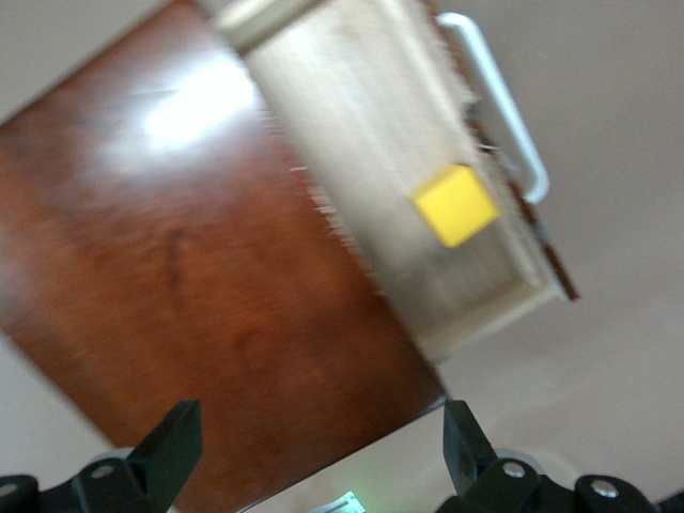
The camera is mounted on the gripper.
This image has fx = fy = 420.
The camera is separated from the block at (456, 206) by 33.3 cm.
Of pixel (384, 212) and the box at (193, 268), the one with the larger depth is pixel (384, 212).
Between pixel (140, 460) and pixel (526, 188), the more distant from the lens is pixel (526, 188).
